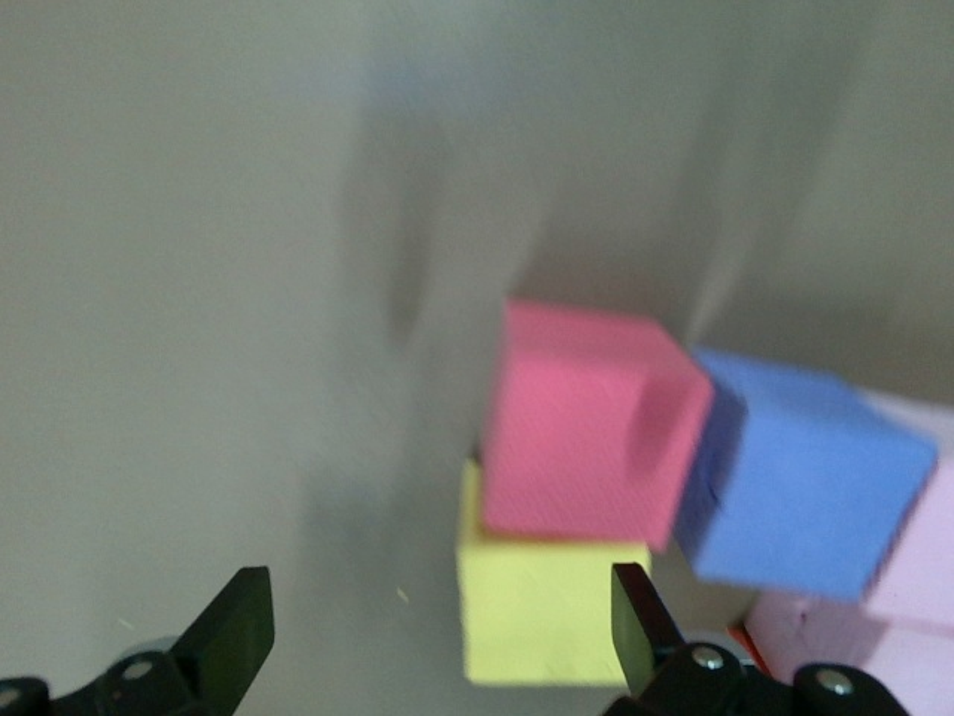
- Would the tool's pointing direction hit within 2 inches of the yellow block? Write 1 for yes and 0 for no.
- 1
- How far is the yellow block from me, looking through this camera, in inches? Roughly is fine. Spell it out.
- Eight inches.
